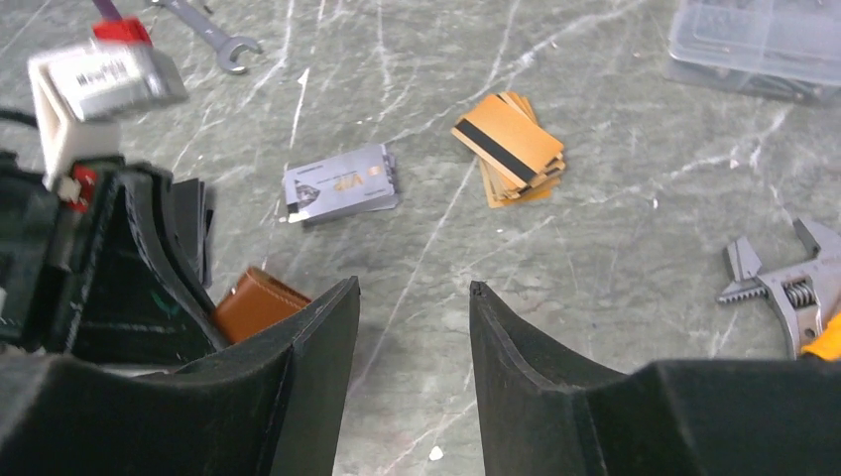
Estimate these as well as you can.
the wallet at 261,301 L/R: left
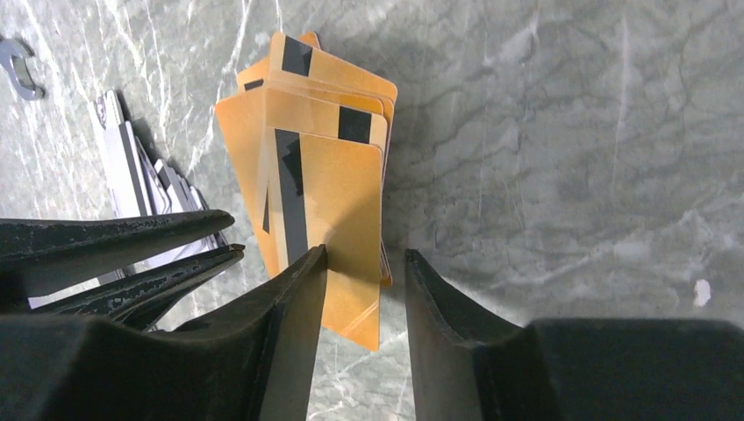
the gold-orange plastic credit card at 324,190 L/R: left
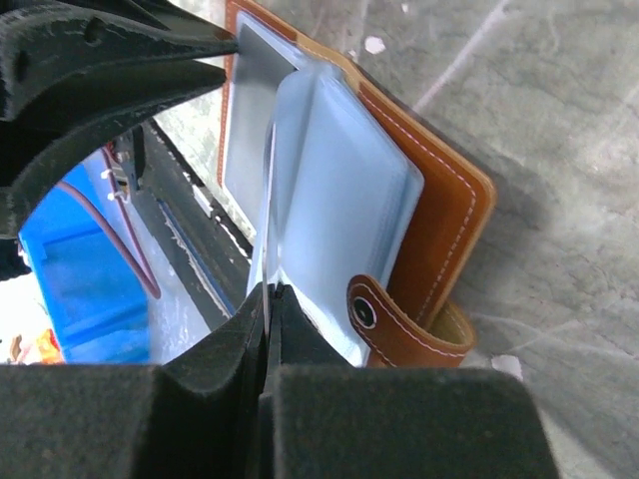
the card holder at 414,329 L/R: right
